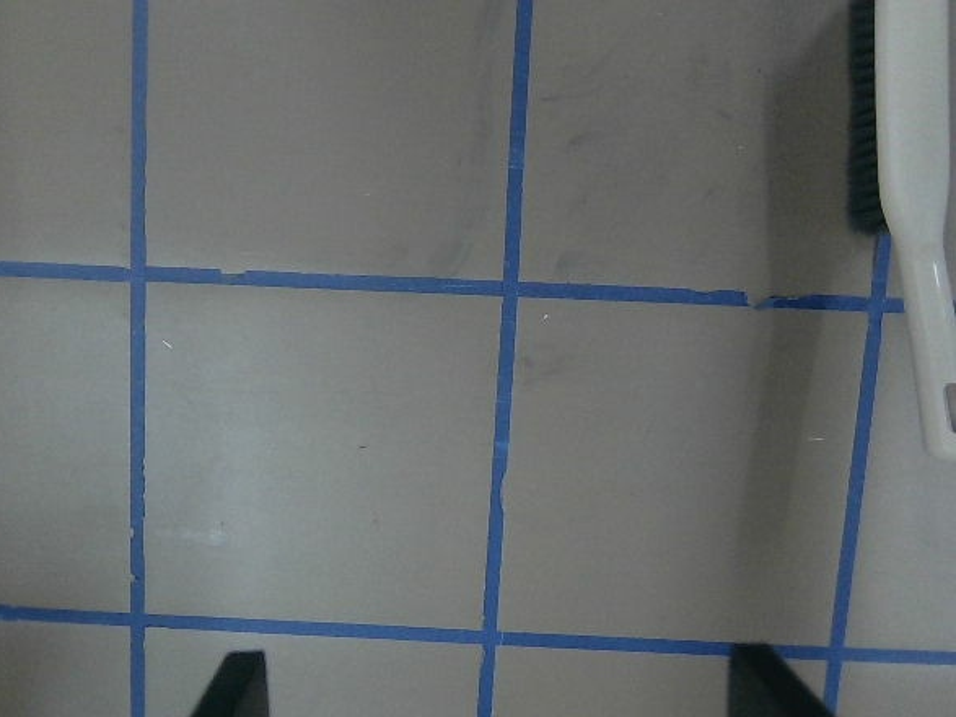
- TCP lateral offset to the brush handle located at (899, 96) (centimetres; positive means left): -24.6
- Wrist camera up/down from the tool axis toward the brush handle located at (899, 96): up
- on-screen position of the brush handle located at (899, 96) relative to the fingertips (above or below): above
